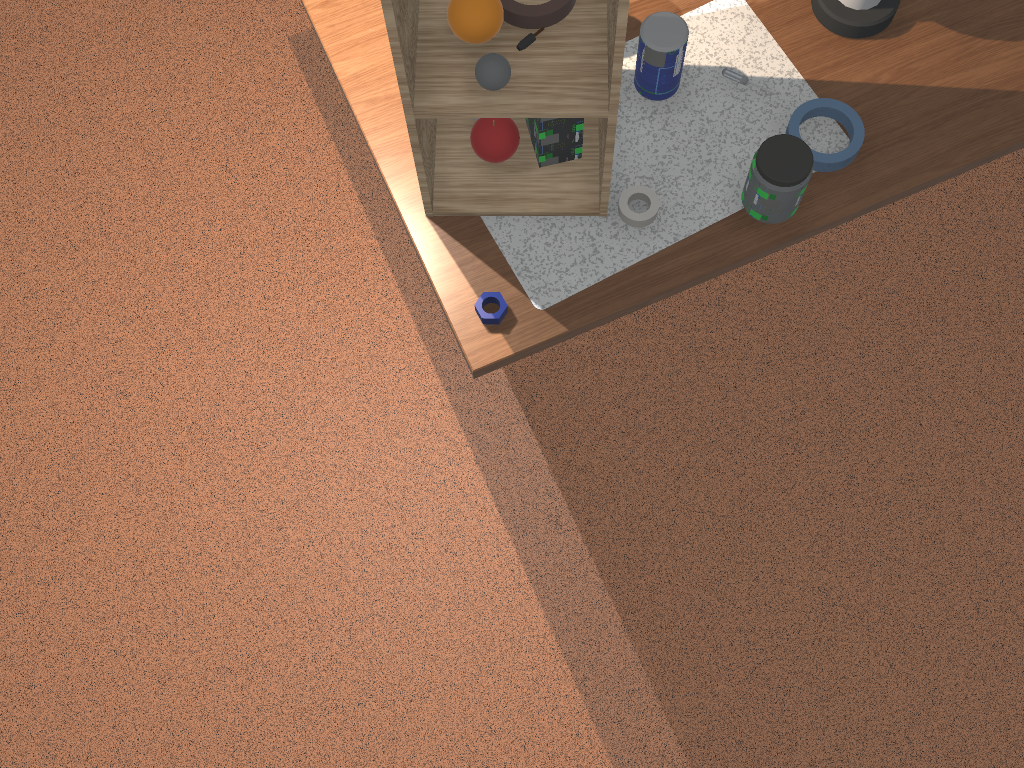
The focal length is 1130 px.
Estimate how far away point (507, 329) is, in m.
1.513
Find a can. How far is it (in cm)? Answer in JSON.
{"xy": [660, 55], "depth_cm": 152.5}
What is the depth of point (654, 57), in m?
1.532
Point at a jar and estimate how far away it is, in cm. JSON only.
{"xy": [777, 178], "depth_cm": 145.1}
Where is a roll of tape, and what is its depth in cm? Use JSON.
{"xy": [839, 115], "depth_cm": 159.5}
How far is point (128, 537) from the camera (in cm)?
235.1
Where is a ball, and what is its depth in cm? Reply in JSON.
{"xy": [492, 71], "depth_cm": 130.8}
